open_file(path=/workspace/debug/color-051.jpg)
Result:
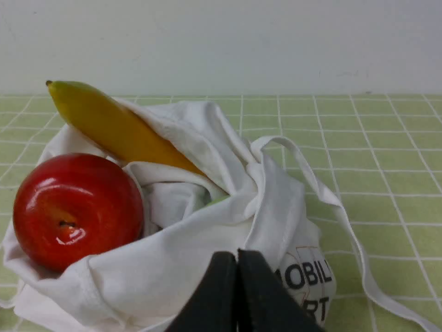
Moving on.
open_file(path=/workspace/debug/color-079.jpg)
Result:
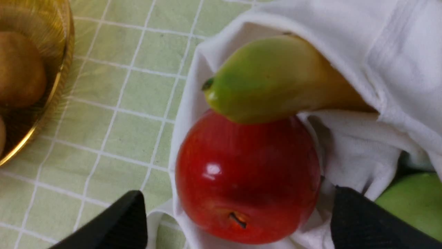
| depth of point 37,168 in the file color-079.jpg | 26.8 cm. |
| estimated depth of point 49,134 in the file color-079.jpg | 27.4 cm. |
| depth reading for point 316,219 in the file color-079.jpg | 19.7 cm. |
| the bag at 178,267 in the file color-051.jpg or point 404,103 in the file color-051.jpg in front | The bag at 178,267 in the file color-051.jpg. |
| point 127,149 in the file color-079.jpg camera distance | 26.1 cm. |
